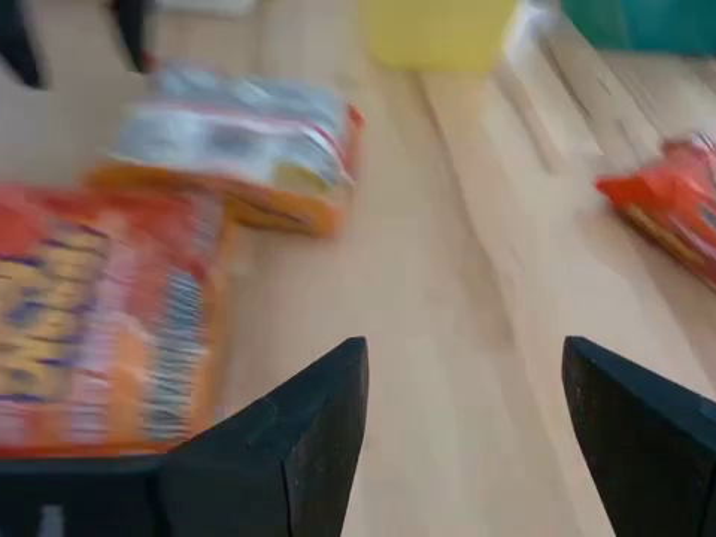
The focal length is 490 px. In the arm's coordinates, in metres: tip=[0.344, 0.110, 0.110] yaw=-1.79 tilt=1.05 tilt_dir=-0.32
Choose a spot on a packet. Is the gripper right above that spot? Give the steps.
Packet: pixel (700, 200)
Spot straight below the gripper: (400, 497)
Gap right in the image ≈ 0.182 m
Gap up in the image ≈ 0.176 m
Image right, in the arm's axes = (cos(yaw), sin(yaw)) = (cos(-1.79), sin(-1.79)) = (-0.217, -0.976)
Image up, in the arm's axes = (-sin(yaw), cos(yaw)) = (0.976, -0.217)
Move = gap right × image right + gap up × image up = 0.182 × (-0.217, -0.976) + 0.176 × (0.976, -0.217) = (0.132, -0.216) m
New position = tip + move = (0.344, 0.110) + (0.132, -0.216) = (0.476, -0.106) m
Distance to move = √(0.132² + (-0.216)²) = 0.253 m
Lined up (within 0.02 m)? 0.253 ≥ 0.02, so no
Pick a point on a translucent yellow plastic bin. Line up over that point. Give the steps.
Translucent yellow plastic bin: pixel (427, 35)
Spot straight below the gripper: (400, 497)
Gap right in the image ≈ 0.004 m
Gap up in the image ≈ 0.339 m
Image right, in the arm's axes = (cos(yaw), sin(yaw)) = (cos(-1.79), sin(-1.79)) = (-0.217, -0.976)
Image up, in the arm's axes = (-sin(yaw), cos(yaw)) = (0.976, -0.217)
Move = gap right × image right + gap up × image up = 0.004 × (-0.217, -0.976) + 0.339 × (0.976, -0.217) = (0.330, -0.077) m
New position = tip + move = (0.344, 0.110) + (0.330, -0.077) = (0.674, 0.033) m
Distance to move = √(0.330² + (-0.077)²) = 0.339 m
Lined up before the move (within 0.02 m)? 0.339 ≥ 0.02, so no
